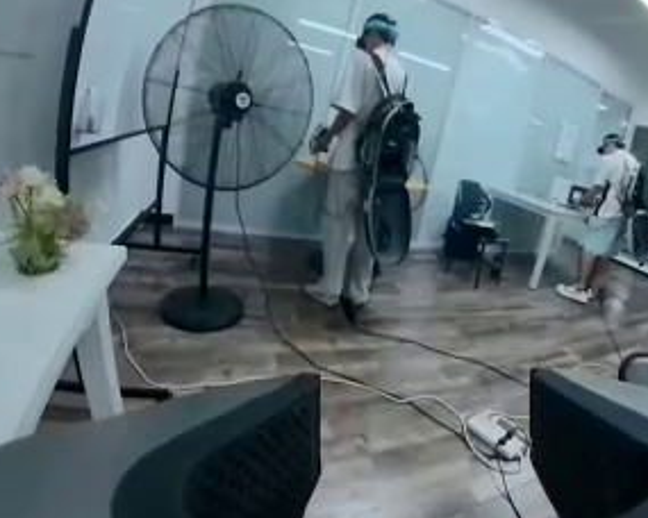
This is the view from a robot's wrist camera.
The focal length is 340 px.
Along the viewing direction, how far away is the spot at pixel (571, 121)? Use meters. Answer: 3.300
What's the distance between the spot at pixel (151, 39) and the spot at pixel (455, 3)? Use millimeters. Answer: 2774
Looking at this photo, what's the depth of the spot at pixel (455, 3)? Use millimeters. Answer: 2572
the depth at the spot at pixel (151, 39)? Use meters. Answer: 1.335
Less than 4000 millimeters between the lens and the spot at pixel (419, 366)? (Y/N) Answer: Y
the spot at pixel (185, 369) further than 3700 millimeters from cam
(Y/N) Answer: N
